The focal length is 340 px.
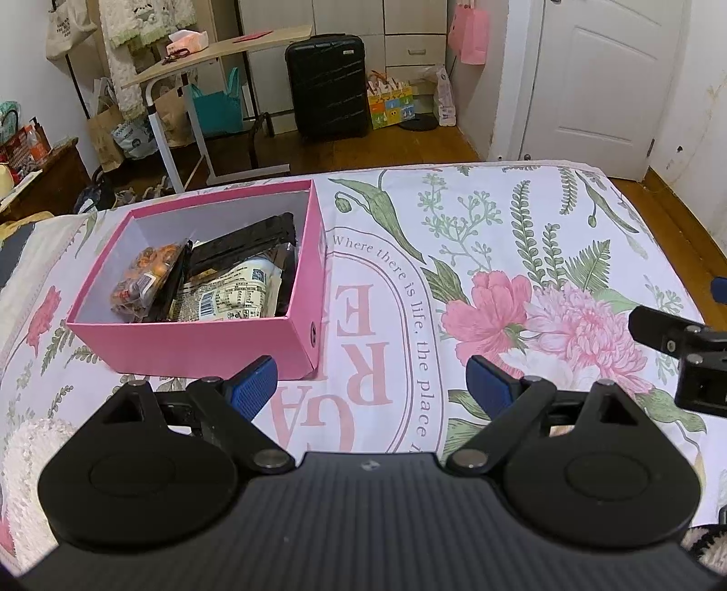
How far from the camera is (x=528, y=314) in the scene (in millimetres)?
365

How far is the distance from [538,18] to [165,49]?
1.71m

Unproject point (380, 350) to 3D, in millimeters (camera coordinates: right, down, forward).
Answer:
(14, 73, 354)

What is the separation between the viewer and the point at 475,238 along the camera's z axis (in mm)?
458

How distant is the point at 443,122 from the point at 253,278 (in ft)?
5.60

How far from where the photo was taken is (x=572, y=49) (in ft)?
3.03

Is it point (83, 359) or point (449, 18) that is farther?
point (449, 18)

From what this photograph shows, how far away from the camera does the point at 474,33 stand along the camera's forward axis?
1.08 metres

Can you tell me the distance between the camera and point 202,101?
3.958 ft

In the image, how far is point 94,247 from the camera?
1.727 ft

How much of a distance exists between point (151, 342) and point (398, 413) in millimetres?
251

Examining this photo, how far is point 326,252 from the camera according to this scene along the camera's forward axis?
1.494 feet

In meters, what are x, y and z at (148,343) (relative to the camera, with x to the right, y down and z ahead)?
(-0.219, 0.062, 0.286)

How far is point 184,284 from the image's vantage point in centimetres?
33.3

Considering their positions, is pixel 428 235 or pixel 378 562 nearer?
pixel 378 562

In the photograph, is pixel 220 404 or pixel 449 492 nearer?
pixel 449 492

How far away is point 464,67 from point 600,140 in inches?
29.18

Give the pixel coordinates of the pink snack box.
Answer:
(191,339)
